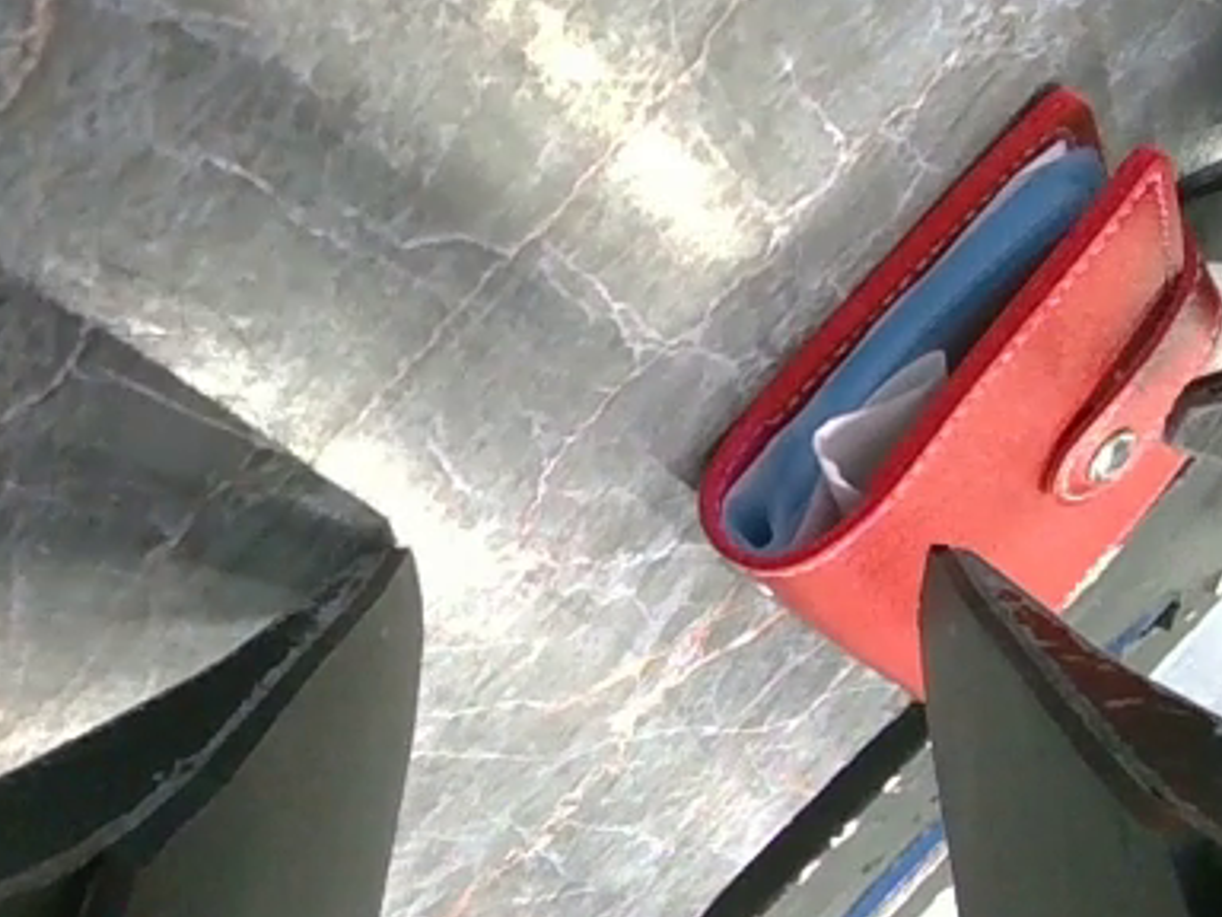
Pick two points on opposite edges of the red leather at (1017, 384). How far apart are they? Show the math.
True size ≈ 7.5 cm
Opposite edges: (804, 616), (1179, 209)
Apparent size = sqrt((1179 - 804)^2 + (616 - 209)^2) = 553 px
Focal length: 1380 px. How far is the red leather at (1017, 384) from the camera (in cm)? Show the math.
Depth = focal length * true size / apparent size = 1380 * 7.5 / 553 = 18.7 cm
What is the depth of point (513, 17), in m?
0.114
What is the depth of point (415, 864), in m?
0.196
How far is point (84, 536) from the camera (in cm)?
11.9
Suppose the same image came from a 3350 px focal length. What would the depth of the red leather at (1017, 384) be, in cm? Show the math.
Depth = focal length * true size / apparent size = 3350 * 7.5 / 553 = 45.4 cm
